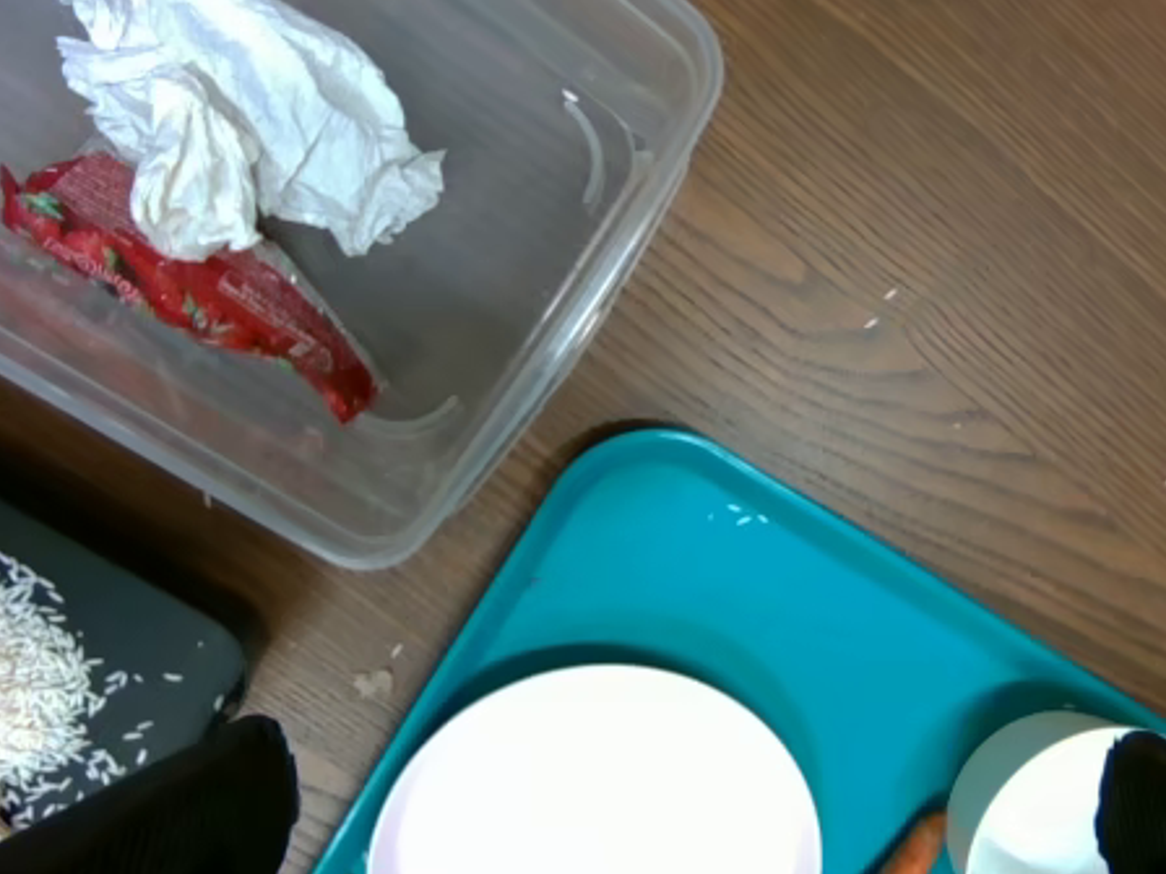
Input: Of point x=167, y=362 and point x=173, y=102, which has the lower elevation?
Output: point x=167, y=362
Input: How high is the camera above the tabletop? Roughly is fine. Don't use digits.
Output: three hundred fifty millimetres
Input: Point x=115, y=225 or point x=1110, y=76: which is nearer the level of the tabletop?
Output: point x=1110, y=76
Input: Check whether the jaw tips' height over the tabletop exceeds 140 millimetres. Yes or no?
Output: yes
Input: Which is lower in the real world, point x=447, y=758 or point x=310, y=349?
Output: point x=447, y=758
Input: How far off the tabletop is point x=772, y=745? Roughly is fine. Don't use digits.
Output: nineteen millimetres
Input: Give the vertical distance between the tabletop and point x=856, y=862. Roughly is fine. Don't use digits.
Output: zero millimetres
